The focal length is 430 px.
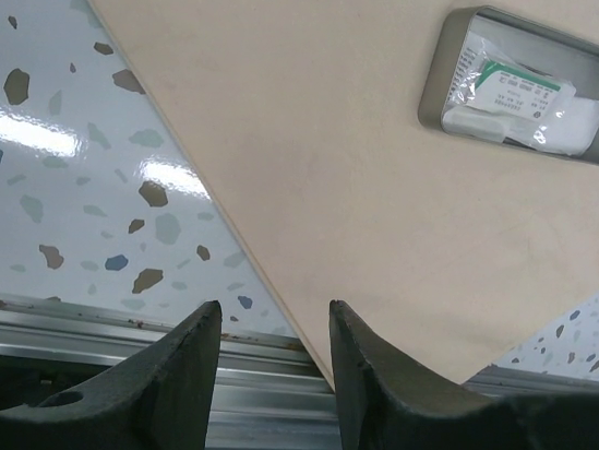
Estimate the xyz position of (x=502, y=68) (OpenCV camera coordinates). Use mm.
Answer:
(153, -118, 322)

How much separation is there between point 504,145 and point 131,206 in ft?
0.967

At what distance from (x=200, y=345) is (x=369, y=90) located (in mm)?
253

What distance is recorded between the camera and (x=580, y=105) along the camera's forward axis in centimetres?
37.7

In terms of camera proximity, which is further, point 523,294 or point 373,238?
point 523,294

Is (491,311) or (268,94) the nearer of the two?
(268,94)

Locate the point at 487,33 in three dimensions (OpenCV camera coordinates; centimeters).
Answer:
(14.2, -14.5, 32.3)

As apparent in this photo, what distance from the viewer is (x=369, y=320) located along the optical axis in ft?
1.292

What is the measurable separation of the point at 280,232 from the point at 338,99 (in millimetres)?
107

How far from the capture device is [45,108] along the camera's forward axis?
0.252m

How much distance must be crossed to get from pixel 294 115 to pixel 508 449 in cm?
28.3

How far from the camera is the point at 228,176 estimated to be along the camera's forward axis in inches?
11.88

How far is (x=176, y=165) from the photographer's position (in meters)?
0.289

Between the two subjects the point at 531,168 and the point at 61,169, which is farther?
the point at 531,168

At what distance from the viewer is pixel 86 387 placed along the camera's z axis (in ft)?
0.255

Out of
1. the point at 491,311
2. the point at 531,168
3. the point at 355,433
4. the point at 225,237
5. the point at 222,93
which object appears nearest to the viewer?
the point at 355,433

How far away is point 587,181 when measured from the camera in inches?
16.68

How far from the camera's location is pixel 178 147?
11.24 inches

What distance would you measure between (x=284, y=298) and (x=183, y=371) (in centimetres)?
26.3

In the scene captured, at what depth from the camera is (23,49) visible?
0.780 feet

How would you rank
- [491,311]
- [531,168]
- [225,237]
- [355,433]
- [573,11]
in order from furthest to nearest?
[491,311] > [531,168] > [573,11] > [225,237] > [355,433]

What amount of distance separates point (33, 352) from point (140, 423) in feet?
0.977

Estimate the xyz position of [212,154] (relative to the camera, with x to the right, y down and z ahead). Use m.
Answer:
(-0.060, -0.048, 0.293)
